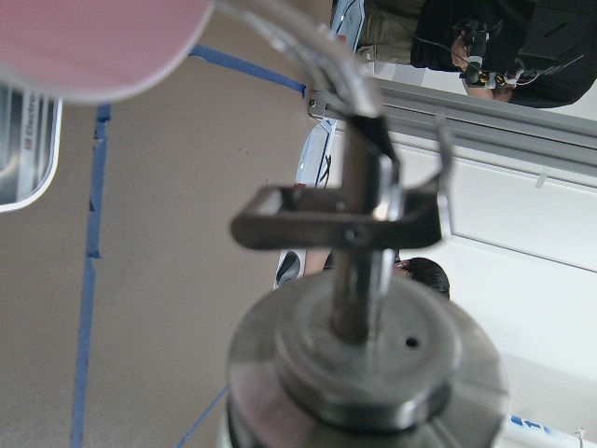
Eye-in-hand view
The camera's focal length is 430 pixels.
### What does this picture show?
A tilted close-up of a blurry grey cylindrical fixture and a smooth pink object above a brown surface marked with strips, with people in the background.

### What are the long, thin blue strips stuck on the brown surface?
Blue tape

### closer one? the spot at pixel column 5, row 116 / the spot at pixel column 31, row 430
The spot at pixel column 5, row 116

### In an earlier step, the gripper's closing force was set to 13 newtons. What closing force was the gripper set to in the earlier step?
The gripper's closing force was set to 13 newtons.

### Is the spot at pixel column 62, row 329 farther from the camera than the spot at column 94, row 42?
Yes

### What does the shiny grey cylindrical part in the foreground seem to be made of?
Metal

